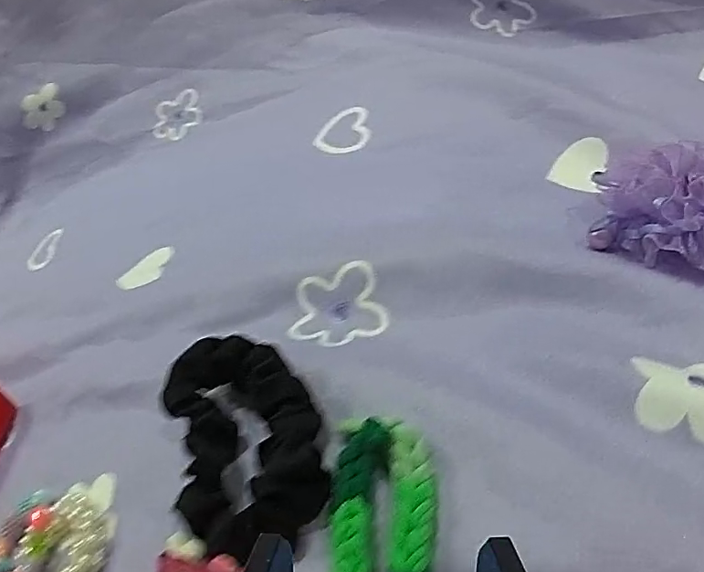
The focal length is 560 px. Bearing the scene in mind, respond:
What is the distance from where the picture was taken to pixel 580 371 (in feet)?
0.557

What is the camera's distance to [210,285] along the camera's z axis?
0.927 ft

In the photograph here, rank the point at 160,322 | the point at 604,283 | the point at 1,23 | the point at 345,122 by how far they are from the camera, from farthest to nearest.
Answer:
the point at 1,23, the point at 345,122, the point at 160,322, the point at 604,283

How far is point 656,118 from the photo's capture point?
0.266 m

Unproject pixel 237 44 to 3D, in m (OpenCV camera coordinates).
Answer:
(-0.086, -0.186, 0.395)

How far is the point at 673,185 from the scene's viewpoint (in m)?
0.189

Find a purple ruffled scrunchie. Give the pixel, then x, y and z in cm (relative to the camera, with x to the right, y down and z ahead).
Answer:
(688, 217), at (12.1, -3.1, 17.9)

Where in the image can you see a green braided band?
(380,536)

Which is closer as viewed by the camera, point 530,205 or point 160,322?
point 530,205

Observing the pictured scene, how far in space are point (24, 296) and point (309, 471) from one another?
0.316 meters

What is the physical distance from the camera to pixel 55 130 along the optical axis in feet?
1.418

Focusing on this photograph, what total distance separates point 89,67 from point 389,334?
37.7cm

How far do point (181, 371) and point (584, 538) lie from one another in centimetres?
15.3

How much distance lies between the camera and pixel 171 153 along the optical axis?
0.393m

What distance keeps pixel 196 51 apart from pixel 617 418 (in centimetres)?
39.2

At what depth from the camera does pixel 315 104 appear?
36.2 centimetres

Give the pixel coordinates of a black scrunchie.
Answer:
[250,446]

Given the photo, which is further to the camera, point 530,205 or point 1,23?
point 1,23

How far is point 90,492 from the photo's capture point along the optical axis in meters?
0.217

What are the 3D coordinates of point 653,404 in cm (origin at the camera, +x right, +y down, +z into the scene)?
(8.9, 3.2, 14.8)
